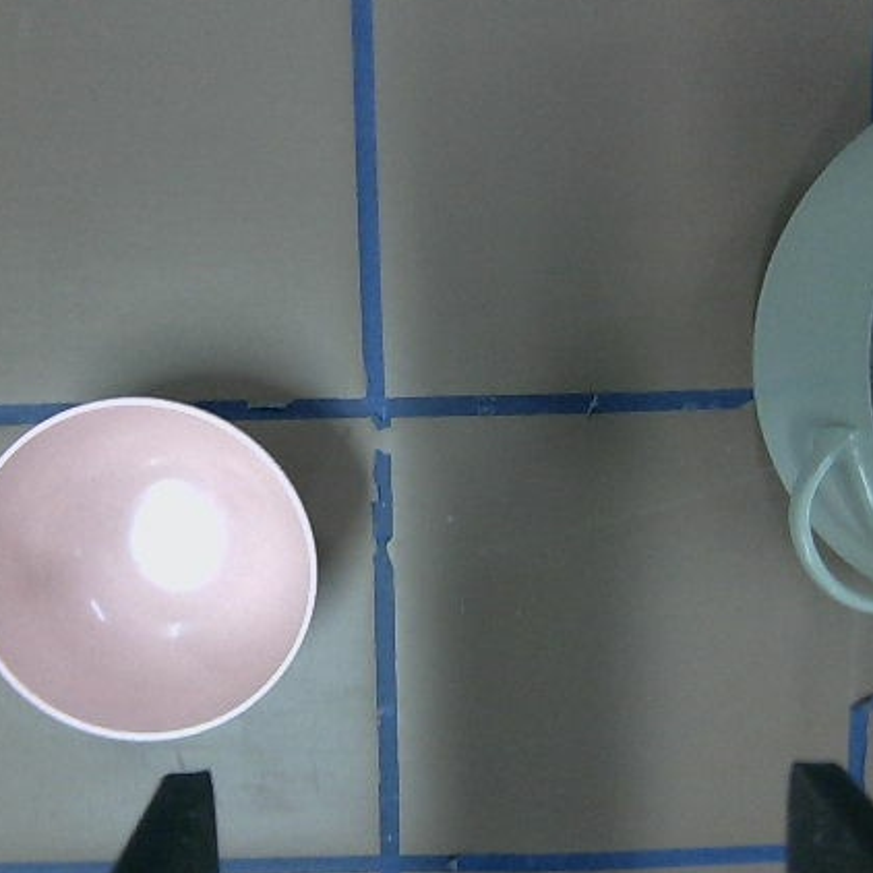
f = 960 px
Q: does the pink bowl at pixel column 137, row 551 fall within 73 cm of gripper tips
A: Yes.
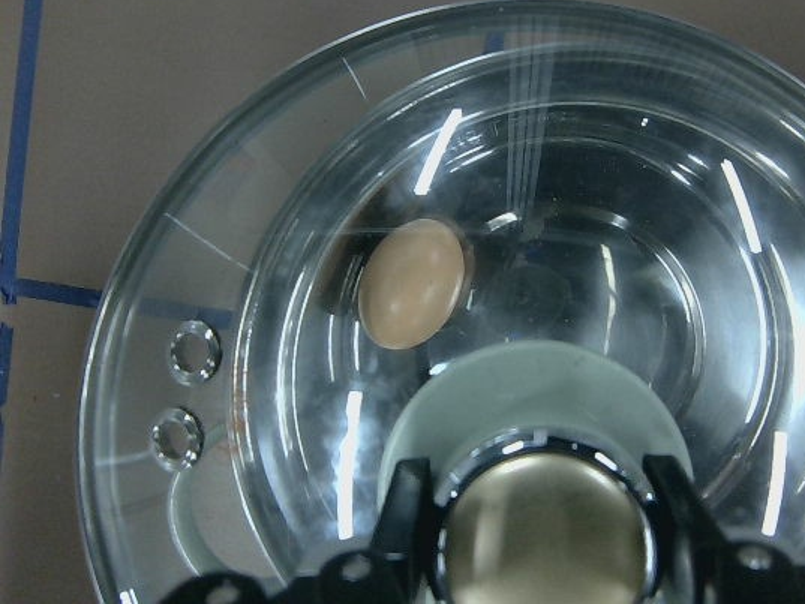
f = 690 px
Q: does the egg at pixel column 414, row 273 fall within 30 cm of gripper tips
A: Yes.
